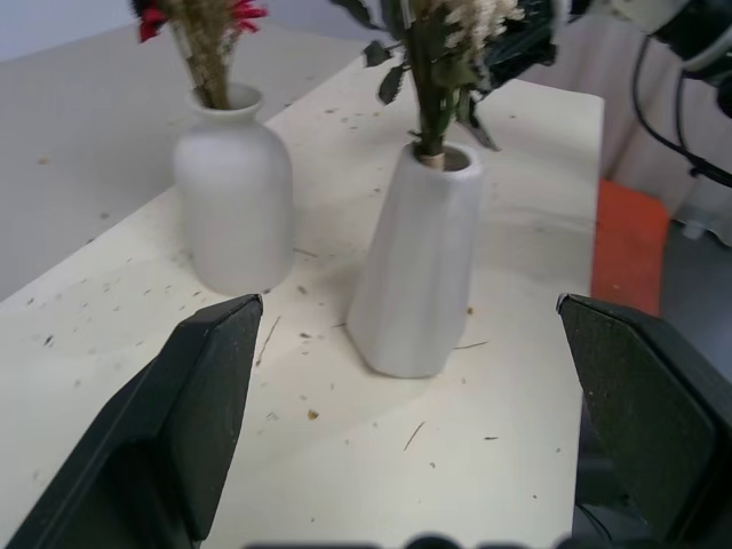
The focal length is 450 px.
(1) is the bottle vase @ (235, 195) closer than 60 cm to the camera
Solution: Yes.
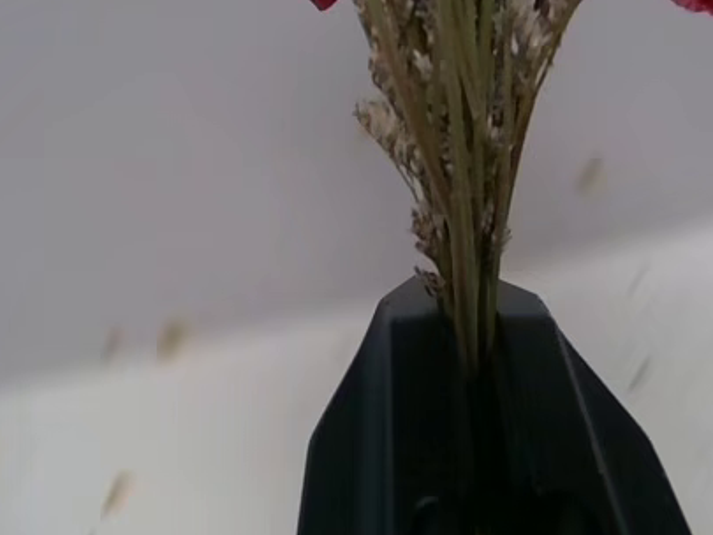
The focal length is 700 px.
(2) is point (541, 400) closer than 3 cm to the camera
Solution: No.
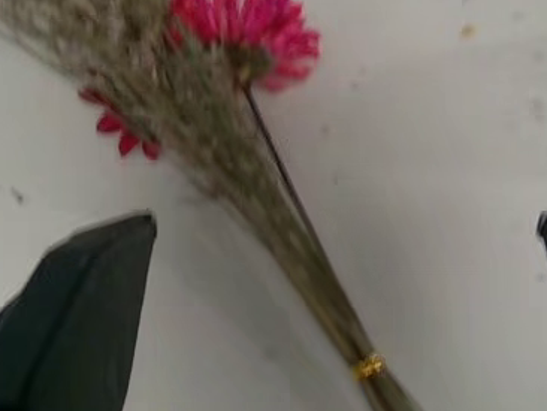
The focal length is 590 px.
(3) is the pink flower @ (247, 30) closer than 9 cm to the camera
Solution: No.
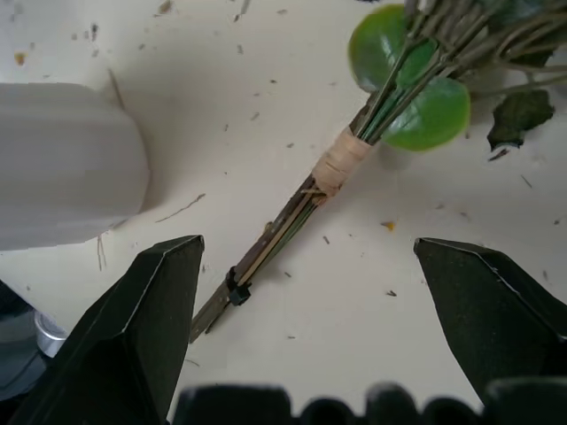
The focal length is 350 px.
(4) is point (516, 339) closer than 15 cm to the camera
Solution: Yes.
